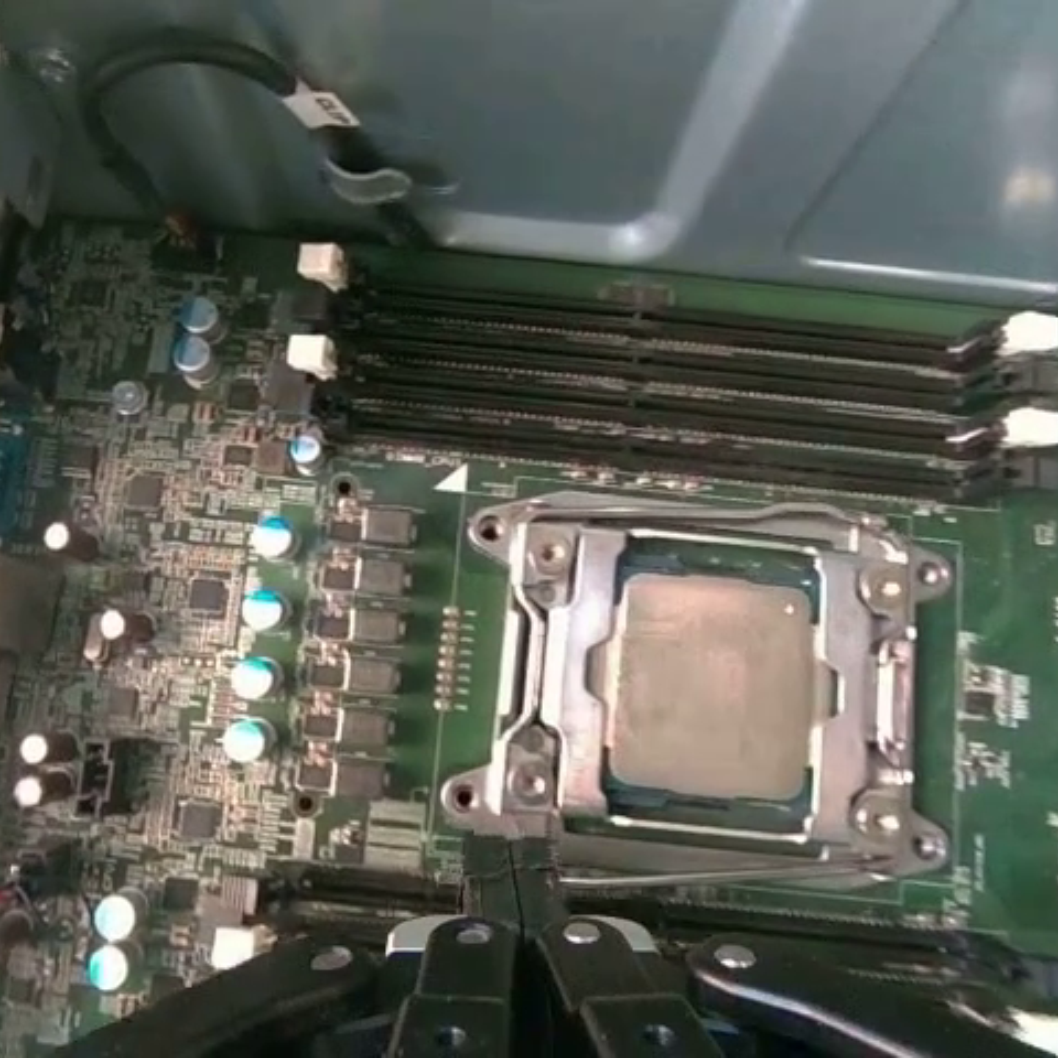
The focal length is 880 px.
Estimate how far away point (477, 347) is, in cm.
19.3
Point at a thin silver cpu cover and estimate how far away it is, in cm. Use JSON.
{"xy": [558, 662], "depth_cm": 17.6}
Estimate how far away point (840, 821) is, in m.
0.17
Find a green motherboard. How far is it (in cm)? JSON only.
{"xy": [413, 474], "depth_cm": 18.9}
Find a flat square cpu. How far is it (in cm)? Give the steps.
Pixel: (713, 693)
Opposite edges: (701, 797), (716, 577)
Span in the image = √((716 - 701)² + (797 - 577)²) = 221 px
True span ≈ 4.4 cm
Distance = focal length · true span / span in the image = 880 · 4.4 / 221 = 17.5 cm
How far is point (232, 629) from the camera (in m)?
0.18
